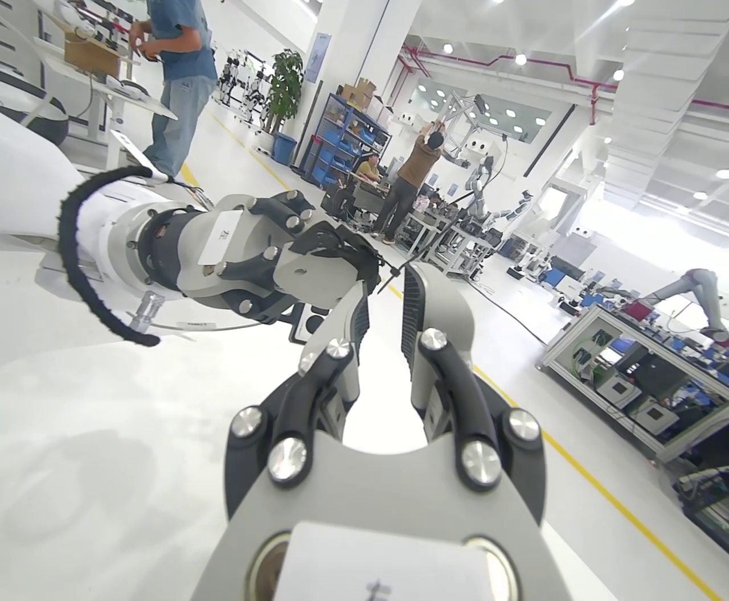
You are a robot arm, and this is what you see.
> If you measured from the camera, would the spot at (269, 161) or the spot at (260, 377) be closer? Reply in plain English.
In the comparison between the spot at (269, 161) and the spot at (260, 377), the closer to the camera is the spot at (260, 377).
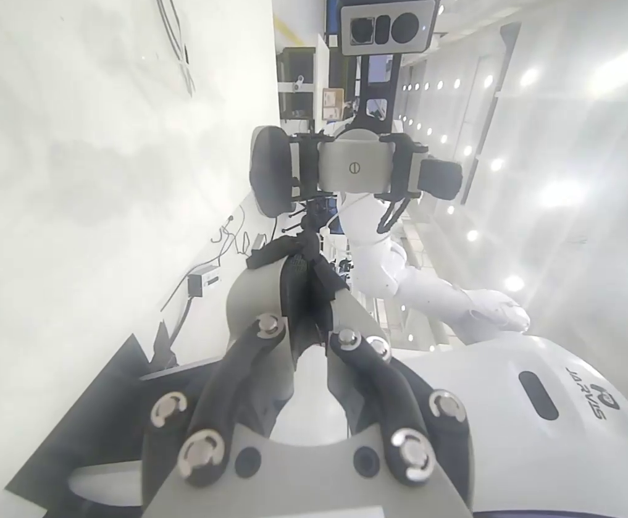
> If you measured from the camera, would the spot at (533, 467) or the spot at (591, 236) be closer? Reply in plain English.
In the comparison between the spot at (533, 467) and the spot at (591, 236), the closer to the camera is the spot at (533, 467).
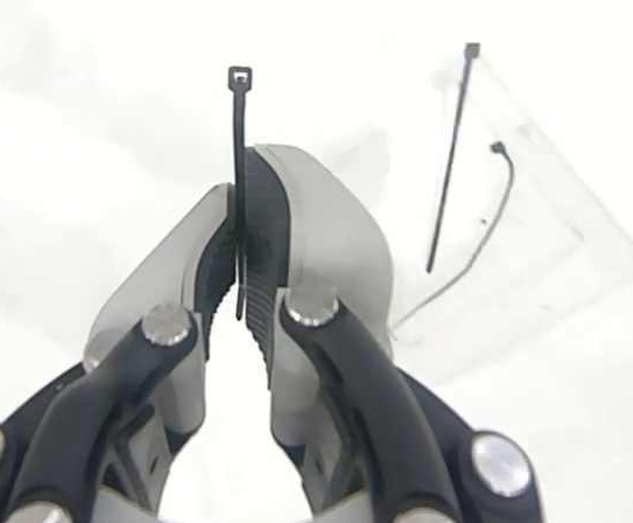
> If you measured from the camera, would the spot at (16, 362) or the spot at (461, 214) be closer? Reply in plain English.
In the comparison between the spot at (16, 362) and the spot at (461, 214), the closer to the camera is the spot at (461, 214).
